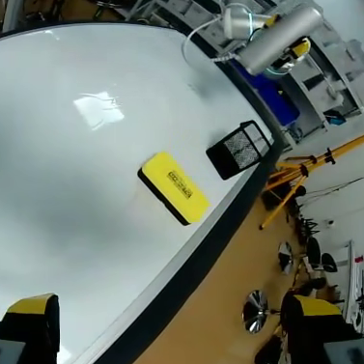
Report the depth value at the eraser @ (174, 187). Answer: From where the picture was taken, the eraser @ (174, 187) is about 28.1 cm away.
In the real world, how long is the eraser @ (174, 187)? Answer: Taking its longest dimension, the eraser @ (174, 187) measures about 11.3 cm.
